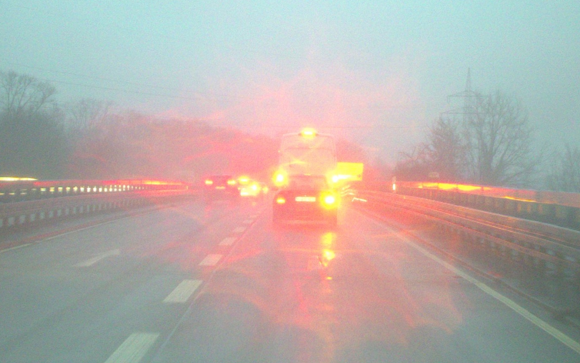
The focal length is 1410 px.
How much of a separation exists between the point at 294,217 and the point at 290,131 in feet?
33.0

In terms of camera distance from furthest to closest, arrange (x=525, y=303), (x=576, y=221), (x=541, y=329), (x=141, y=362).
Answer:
(x=576, y=221)
(x=525, y=303)
(x=541, y=329)
(x=141, y=362)

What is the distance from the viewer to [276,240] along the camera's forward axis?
35.4 metres

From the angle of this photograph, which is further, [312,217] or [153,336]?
[312,217]

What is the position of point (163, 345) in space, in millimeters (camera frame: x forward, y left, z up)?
(11820, 1064, -1368)

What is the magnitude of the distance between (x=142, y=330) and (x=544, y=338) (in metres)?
3.74

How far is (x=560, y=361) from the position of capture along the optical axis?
1160 centimetres

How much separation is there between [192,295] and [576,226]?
5.58m

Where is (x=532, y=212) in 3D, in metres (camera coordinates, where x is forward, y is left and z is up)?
(22.16, -3.81, -0.49)

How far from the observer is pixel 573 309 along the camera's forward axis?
14555mm

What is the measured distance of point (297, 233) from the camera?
1391 inches

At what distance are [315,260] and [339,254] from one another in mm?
631

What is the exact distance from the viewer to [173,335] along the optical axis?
41.2 feet

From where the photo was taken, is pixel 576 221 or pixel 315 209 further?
pixel 315 209

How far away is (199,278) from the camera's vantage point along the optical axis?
742 inches

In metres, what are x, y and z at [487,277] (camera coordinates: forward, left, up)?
(19.49, -2.74, -1.33)

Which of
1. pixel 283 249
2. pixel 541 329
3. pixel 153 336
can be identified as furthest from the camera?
pixel 283 249

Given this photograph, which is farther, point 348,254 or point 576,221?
point 348,254

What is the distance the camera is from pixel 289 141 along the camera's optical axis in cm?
4545

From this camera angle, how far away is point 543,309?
49.4ft

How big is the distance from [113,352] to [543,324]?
15.8 feet

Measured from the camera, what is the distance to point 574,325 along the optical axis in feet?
44.4

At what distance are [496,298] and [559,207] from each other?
3.69 m
